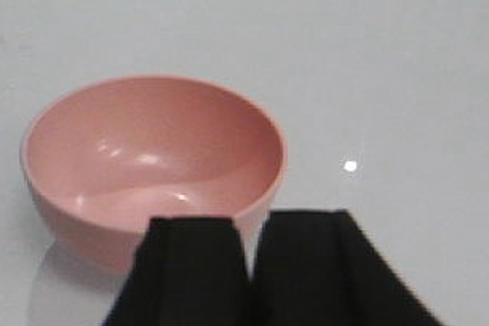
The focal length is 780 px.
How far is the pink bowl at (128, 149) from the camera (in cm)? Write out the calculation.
Actual span ≈ 13.4 cm
Edge pixels: (34, 197), (280, 131)
Apparent span = √((280 − 34)² + (197 − 131)²) = 255 px
Distance from the camera = focal length × actual span / apparent span = 780 × 13.4 / 255 = 41.0 cm
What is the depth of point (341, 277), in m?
0.102
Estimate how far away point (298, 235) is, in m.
0.112
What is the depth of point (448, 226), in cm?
45.5
